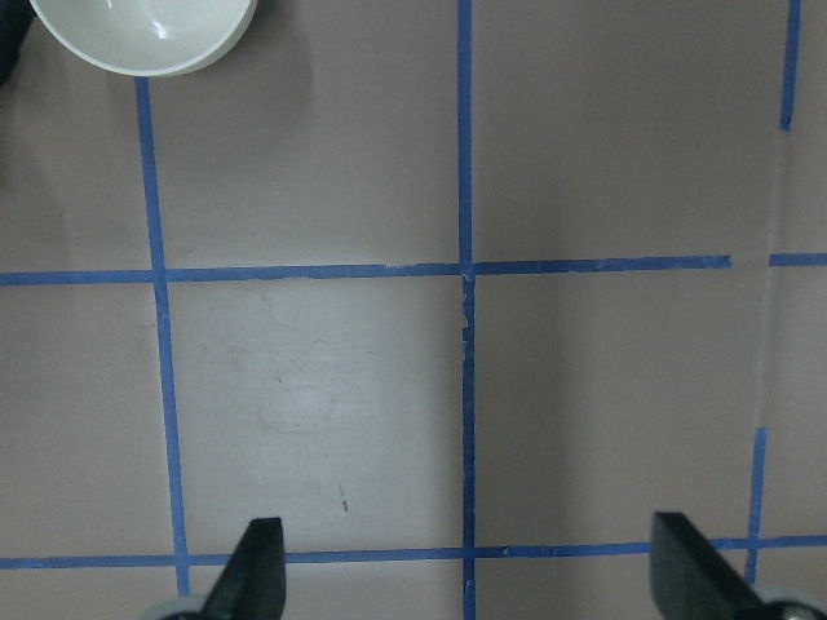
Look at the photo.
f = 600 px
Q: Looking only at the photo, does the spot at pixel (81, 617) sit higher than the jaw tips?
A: no
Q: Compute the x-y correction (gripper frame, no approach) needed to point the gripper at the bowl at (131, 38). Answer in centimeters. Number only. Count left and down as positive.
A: (21.9, -22.2)
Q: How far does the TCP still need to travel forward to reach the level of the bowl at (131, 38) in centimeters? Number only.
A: 29.2
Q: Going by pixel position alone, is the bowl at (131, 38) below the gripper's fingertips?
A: no
